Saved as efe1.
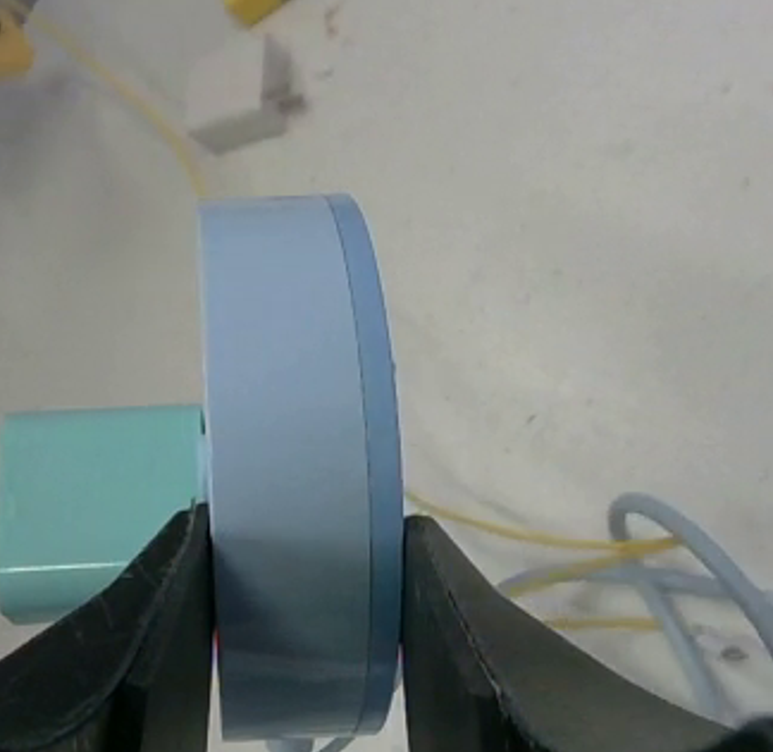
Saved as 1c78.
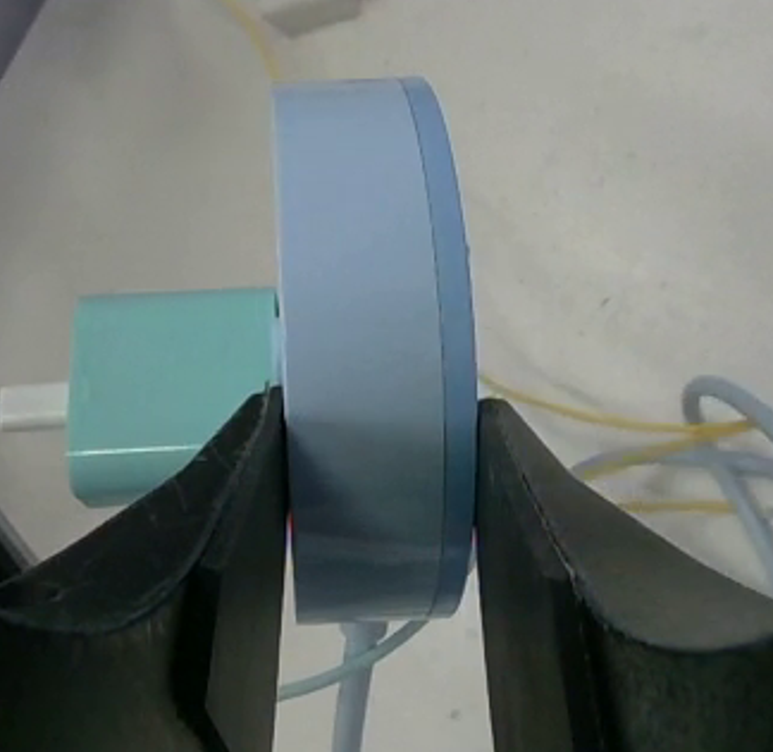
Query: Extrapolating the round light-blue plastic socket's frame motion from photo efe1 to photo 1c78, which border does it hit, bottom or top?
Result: Top
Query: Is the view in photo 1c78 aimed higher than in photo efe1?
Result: No
